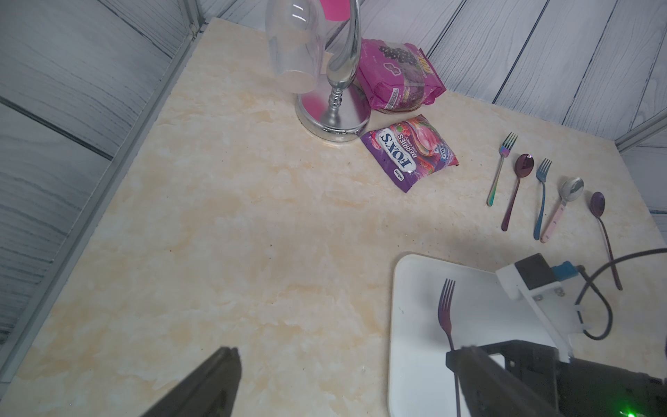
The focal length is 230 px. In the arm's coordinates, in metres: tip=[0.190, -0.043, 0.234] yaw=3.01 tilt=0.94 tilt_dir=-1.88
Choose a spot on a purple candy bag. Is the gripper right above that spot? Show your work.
Purple candy bag: at (399, 80)
Where the gripper would land: (295, 340)
Gap right in the image ≈ 0.150 m
Gap up in the image ≈ 0.396 m
Image right, in the arm's axes = (cos(yaw), sin(yaw)) = (cos(3.01), sin(3.01)) = (-0.991, 0.131)
Image up, in the arm's axes = (-sin(yaw), cos(yaw)) = (-0.131, -0.991)
Move = gap right · image right + gap up · image up = 0.150 · (-0.991, 0.131) + 0.396 · (-0.131, -0.991) = (-0.201, -0.373) m
New position = tip + move = (0.190, -0.043) + (-0.201, -0.373) = (-0.011, -0.416) m
Length of the move = √((-0.201)² + (-0.373)²) = 0.424 m
Lined up (within 0.02 m)? 0.424 ≥ 0.02, so no
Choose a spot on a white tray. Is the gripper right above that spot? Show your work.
White tray: at (415, 346)
Where the gripper would land: (295, 340)
Gap right in the image ≈ 0.161 m
Gap up in the image ≈ -0.007 m
Image right, in the arm's axes = (cos(yaw), sin(yaw)) = (cos(3.01), sin(3.01)) = (-0.991, 0.131)
Image up, in the arm's axes = (-sin(yaw), cos(yaw)) = (-0.131, -0.991)
Move = gap right · image right + gap up · image up = 0.161 · (-0.991, 0.131) + (-0.007) · (-0.131, -0.991) = (-0.159, 0.028) m
New position = tip + move = (0.190, -0.043) + (-0.159, 0.028) = (0.031, -0.015) m
Length of the move = √((-0.159)² + 0.028²) = 0.161 m
Lined up (within 0.02 m)? 0.161 ≥ 0.02, so no
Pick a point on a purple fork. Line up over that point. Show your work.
Purple fork: at (448, 288)
Where the gripper would land: (295, 340)
Gap right in the image ≈ 0.224 m
Gap up in the image ≈ 0.066 m
Image right, in the arm's axes = (cos(yaw), sin(yaw)) = (cos(3.01), sin(3.01)) = (-0.991, 0.131)
Image up, in the arm's axes = (-sin(yaw), cos(yaw)) = (-0.131, -0.991)
Move = gap right · image right + gap up · image up = 0.224 · (-0.991, 0.131) + 0.066 · (-0.131, -0.991) = (-0.231, -0.036) m
New position = tip + move = (0.190, -0.043) + (-0.231, -0.036) = (-0.041, -0.079) m
Length of the move = √((-0.231)² + (-0.036)²) = 0.234 m
Lined up to begin with (within 0.02 m)? 0.234 ≥ 0.02, so no
